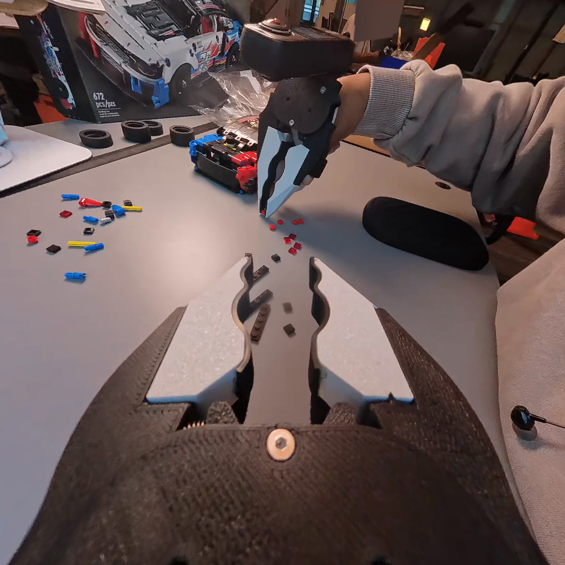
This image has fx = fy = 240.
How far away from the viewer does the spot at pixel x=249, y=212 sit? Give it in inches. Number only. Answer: 13.2
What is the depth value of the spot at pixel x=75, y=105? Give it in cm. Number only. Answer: 42.3
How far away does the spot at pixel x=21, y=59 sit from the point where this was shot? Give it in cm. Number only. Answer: 130.8
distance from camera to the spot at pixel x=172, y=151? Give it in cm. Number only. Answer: 42.0
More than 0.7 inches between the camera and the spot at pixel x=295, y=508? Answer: yep
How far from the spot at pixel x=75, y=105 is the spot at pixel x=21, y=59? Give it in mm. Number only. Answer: 1664
